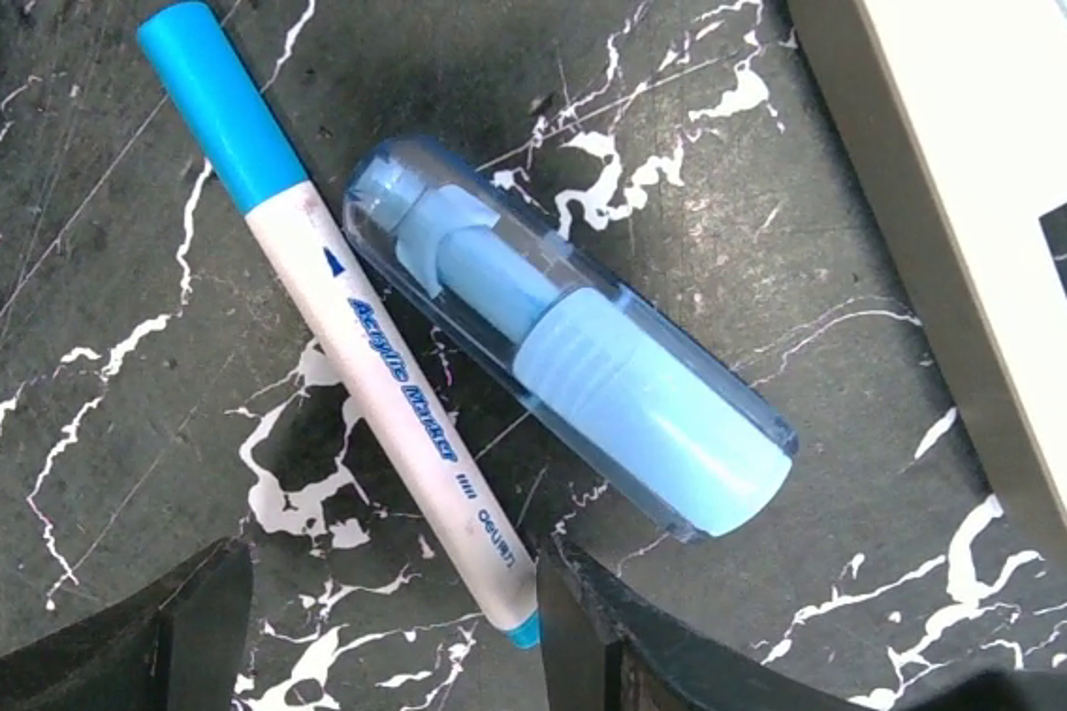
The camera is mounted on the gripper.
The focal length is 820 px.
Prompt: Longest side of the blue-capped tube at column 610, row 375 — how long?
Response: 83 mm

Prompt: 10 mm of clearance, enough for the blue-capped tube at column 610, row 375? (yes/no)
Response: No

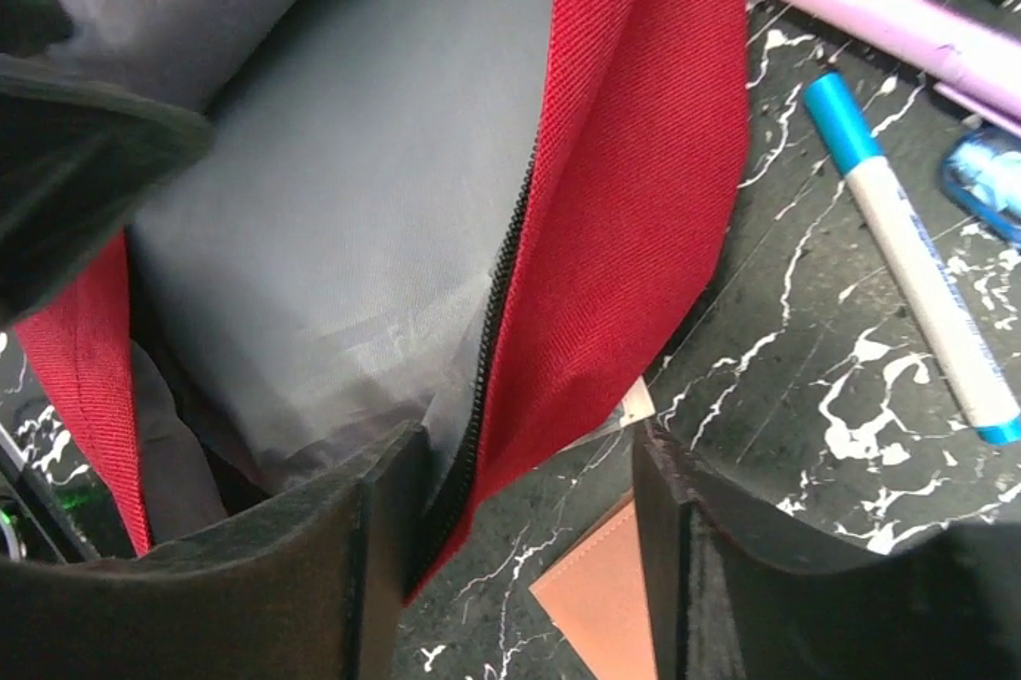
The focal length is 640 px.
Prompt: Longest side of the blue marker at column 952, row 335 — how long?
Response: 123 mm

